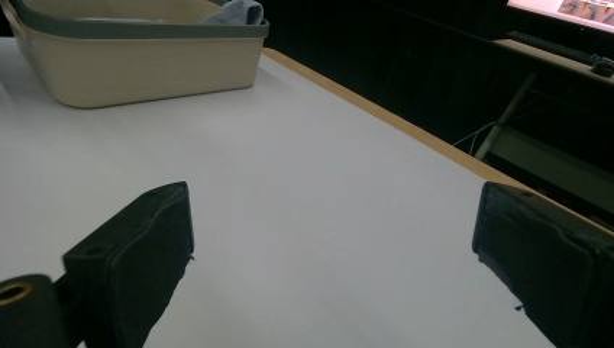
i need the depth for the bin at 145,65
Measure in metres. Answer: 0.336 m
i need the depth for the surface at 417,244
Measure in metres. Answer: 0.271 m
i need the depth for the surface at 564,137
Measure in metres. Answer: 1.416 m
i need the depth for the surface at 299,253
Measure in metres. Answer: 0.235 m
